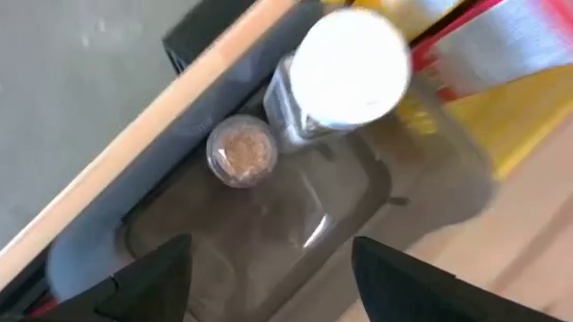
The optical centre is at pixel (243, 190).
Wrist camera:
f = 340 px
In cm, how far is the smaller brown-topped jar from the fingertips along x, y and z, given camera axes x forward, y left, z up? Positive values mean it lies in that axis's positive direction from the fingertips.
(6.7, 1.1, 3.9)
